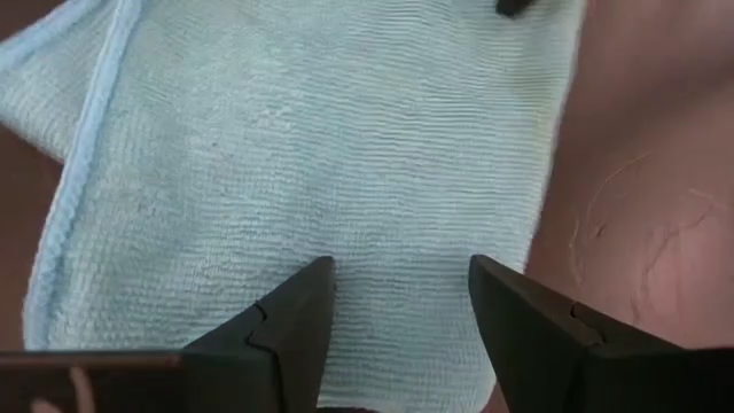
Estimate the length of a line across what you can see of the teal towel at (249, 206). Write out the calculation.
Physical size: about 16.0 cm
Edge pixels: (51, 206), (541, 206)
Size in the image = 541 - 51 = 490 px
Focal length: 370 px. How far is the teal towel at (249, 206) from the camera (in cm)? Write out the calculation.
Distance from the camera = focal length * physical size / size in the image = 370 * 16.0 / 490 = 12.1 cm
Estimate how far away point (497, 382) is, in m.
0.122
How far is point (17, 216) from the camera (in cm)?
10.3
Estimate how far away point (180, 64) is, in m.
0.124
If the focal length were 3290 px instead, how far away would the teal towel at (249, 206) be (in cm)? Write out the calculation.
Distance from the camera = focal length * physical size / size in the image = 3290 * 16.0 / 490 = 107.4 cm
